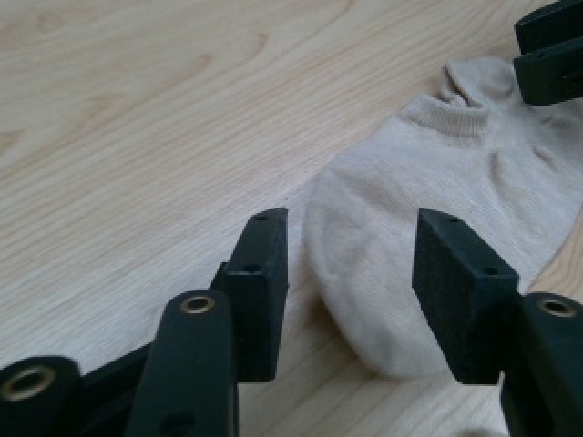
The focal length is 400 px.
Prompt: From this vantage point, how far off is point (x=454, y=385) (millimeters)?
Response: approximately 119 mm

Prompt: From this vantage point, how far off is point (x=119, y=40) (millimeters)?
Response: approximately 186 mm

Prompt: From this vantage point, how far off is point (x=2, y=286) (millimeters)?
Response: approximately 123 mm

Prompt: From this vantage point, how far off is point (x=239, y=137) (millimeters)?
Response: approximately 163 mm

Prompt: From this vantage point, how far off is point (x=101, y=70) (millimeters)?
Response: approximately 175 mm

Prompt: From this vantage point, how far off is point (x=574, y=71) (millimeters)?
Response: approximately 150 mm

